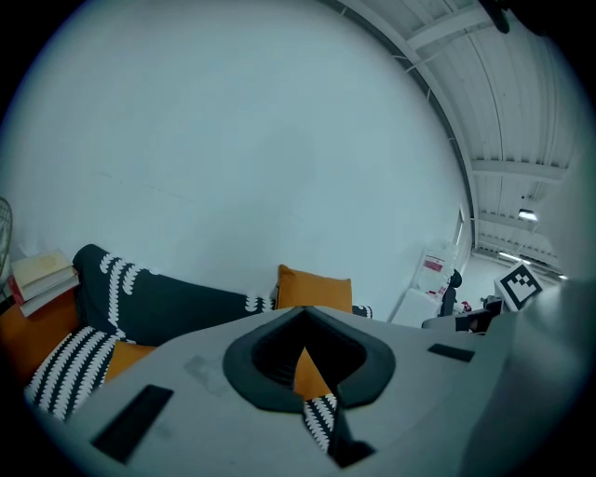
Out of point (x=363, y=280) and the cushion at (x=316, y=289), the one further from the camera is point (x=363, y=280).
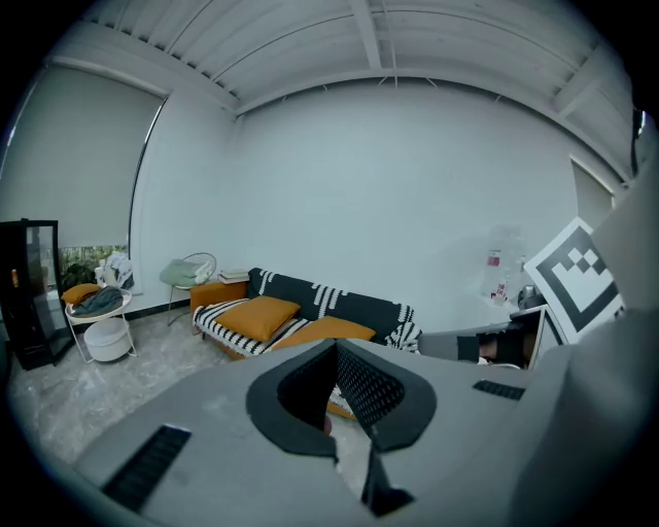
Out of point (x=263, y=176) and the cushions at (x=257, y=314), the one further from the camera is point (x=263, y=176).
